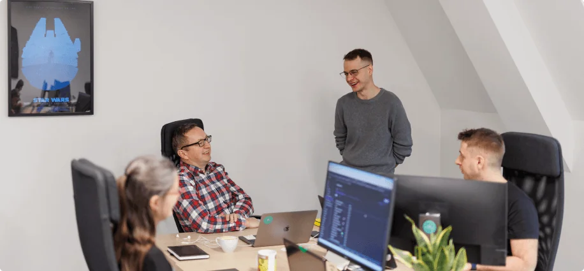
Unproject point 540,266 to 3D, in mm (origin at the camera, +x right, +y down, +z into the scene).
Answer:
(1109, 584, 2840)

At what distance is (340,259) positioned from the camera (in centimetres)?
263

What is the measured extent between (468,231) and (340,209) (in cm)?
48

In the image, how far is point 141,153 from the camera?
14.3 ft

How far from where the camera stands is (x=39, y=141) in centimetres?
411

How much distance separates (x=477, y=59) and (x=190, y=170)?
203cm

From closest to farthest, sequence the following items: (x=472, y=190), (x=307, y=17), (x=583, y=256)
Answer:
(x=472, y=190) → (x=583, y=256) → (x=307, y=17)

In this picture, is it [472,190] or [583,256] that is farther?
[583,256]

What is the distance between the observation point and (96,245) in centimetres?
199

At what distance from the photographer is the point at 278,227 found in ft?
9.69

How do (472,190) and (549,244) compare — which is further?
(549,244)

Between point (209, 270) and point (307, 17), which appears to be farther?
point (307, 17)

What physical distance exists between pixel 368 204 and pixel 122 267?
881 millimetres

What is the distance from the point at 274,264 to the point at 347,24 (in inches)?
112

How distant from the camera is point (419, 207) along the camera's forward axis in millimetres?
2350

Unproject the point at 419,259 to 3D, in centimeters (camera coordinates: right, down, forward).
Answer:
(43, 42, 214)

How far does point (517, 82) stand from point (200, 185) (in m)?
2.09

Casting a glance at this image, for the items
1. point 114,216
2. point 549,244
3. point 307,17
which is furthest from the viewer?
point 307,17

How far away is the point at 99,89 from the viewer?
166 inches

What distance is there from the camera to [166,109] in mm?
4414

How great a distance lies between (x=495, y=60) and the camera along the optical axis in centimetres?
405

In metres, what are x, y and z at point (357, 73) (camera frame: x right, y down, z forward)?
(0.43, -0.40, 4.16)

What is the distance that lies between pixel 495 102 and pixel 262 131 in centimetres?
167
